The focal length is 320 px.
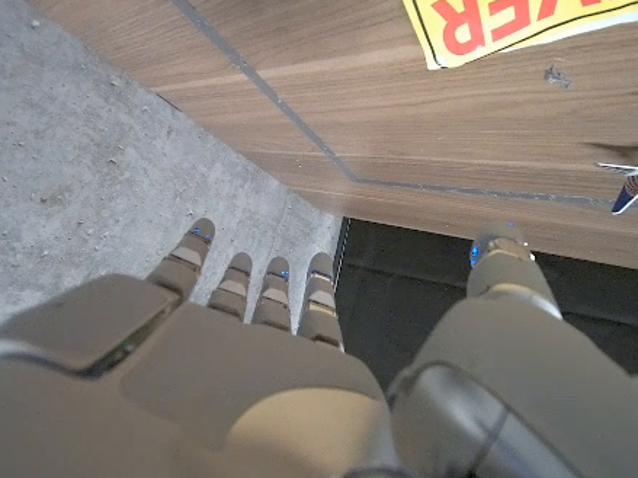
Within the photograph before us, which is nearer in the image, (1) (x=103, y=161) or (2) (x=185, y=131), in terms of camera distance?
(1) (x=103, y=161)

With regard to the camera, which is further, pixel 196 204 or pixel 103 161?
pixel 196 204

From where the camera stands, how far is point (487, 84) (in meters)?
0.259

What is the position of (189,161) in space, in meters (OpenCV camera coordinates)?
(-0.217, -0.118, 0.531)

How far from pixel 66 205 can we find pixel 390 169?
1.423ft

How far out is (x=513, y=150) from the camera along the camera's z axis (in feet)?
1.099

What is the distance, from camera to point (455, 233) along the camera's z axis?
2.177ft

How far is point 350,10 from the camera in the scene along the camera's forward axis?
230 millimetres

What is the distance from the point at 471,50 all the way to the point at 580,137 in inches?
5.79

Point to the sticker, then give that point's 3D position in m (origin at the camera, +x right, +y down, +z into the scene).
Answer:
[558,15], at (0.129, -0.111, 0.186)

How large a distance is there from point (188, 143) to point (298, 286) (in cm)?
44.4

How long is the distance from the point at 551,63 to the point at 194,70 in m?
0.339

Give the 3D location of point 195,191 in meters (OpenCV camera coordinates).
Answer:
(-0.215, -0.076, 0.551)

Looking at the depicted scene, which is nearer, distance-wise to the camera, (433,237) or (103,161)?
(103,161)

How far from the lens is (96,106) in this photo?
412mm

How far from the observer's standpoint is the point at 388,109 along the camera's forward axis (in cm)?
33.0

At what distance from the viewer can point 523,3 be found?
0.183 metres

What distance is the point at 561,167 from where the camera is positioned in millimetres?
336
